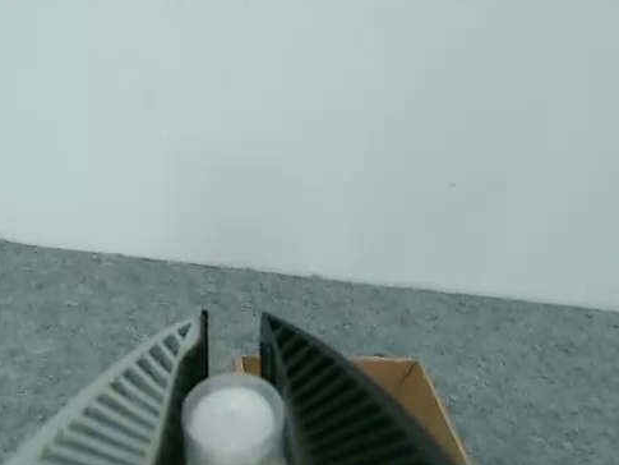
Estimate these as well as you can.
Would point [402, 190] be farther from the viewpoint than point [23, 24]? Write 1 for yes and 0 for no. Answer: 1
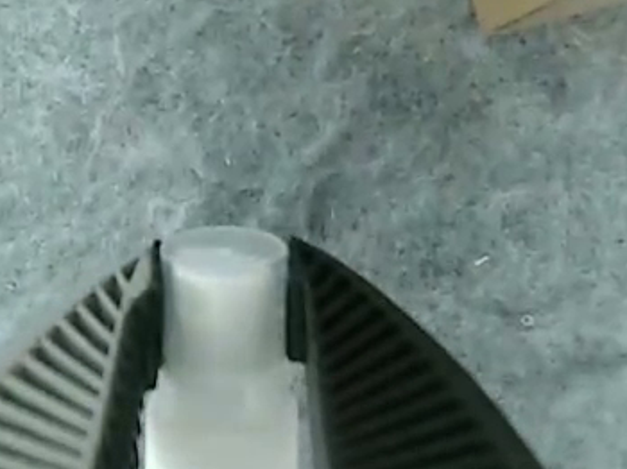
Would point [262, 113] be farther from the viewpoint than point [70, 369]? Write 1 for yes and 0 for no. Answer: 1
